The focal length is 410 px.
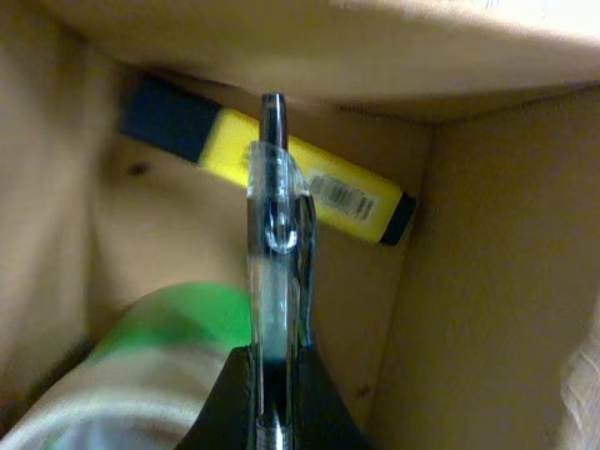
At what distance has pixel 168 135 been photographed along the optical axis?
155mm

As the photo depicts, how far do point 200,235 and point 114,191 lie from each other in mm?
42

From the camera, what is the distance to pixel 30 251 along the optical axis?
0.470 ft

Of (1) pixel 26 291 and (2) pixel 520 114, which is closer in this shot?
(2) pixel 520 114

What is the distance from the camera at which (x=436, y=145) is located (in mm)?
167

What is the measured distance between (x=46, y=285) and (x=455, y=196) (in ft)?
0.536

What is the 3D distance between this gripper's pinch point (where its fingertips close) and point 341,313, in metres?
0.095

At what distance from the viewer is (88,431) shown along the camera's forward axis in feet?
0.373

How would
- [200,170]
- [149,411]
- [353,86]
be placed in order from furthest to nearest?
[200,170]
[353,86]
[149,411]

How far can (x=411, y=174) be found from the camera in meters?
0.177

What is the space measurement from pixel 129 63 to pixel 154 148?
0.035 m

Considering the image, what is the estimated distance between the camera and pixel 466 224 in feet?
0.449

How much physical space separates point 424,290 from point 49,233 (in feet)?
0.481

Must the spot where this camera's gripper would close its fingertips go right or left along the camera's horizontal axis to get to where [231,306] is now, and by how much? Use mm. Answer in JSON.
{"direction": "left", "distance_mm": 23}

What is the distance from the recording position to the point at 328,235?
180mm

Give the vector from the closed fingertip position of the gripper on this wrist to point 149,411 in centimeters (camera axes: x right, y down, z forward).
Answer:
(-3.6, 1.8, 1.4)

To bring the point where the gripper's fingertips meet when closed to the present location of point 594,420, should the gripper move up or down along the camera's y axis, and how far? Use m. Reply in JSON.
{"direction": "down", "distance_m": 0.063}

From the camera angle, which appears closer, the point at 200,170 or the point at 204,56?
the point at 204,56

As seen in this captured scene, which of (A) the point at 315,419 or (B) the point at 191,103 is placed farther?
(B) the point at 191,103

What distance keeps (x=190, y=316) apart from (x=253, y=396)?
0.270ft

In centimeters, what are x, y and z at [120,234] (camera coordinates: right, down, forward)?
(-7.9, 0.4, 17.5)

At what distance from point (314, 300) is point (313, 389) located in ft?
0.371

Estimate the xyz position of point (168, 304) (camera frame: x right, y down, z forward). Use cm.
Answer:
(-5.3, 3.2, 16.1)

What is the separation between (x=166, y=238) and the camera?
177 mm

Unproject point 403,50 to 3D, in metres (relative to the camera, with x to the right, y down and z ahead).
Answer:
(0.023, -0.039, 0.092)

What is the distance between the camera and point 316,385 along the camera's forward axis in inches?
2.87

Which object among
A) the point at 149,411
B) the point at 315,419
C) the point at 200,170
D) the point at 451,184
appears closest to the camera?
the point at 315,419
